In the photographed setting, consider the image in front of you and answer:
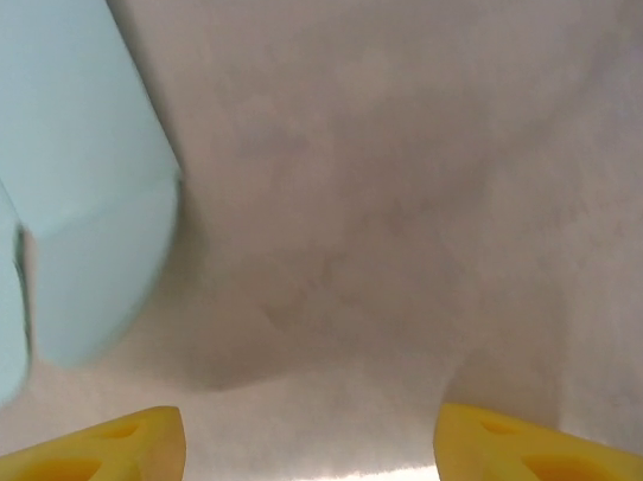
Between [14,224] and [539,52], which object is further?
[14,224]

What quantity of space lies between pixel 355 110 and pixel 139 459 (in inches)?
2.69

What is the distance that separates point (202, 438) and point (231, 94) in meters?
0.075

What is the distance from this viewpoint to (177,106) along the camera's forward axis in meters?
0.090

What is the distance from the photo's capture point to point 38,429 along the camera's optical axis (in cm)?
11.1

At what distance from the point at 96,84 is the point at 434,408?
0.307ft

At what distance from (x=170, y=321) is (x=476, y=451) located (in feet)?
0.212

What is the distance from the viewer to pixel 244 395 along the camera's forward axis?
99 mm

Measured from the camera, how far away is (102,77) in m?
0.091

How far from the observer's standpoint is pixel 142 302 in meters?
0.099

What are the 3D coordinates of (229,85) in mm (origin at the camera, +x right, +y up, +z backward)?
(-17, 29, -88)

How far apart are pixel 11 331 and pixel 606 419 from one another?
0.129m

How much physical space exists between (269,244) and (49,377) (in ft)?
0.215

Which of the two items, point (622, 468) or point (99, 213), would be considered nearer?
point (622, 468)

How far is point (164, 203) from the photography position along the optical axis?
94 mm

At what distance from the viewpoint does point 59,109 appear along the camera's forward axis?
0.094m

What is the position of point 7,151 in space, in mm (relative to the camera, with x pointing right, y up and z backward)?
(-68, 19, -98)

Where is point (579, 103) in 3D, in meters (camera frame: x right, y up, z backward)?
(0.043, 0.023, -0.079)

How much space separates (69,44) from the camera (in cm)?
9.1

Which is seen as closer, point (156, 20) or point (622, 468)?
point (622, 468)

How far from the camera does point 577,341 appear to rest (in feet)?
0.282
